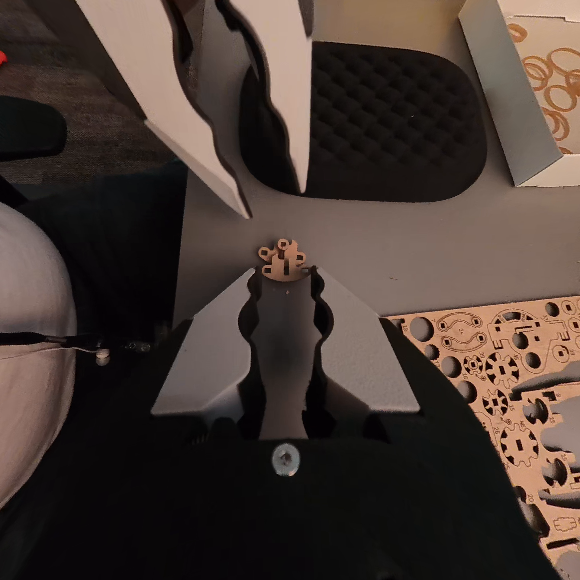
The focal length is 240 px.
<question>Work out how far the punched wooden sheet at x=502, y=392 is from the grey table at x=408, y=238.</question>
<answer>About 113mm</answer>
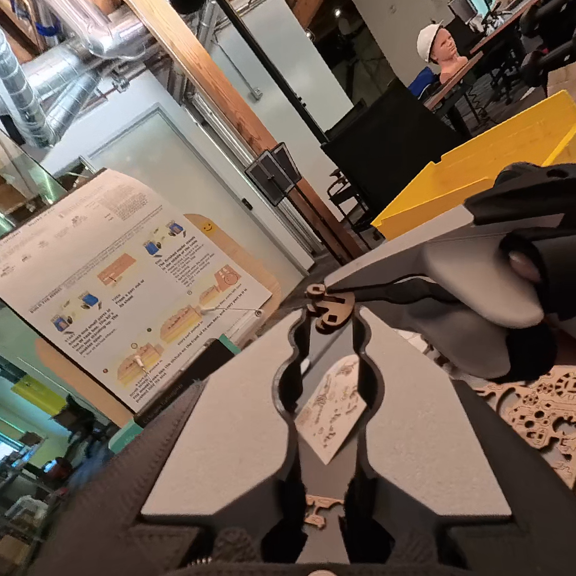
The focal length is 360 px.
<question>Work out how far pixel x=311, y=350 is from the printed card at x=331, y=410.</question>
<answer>About 249mm</answer>
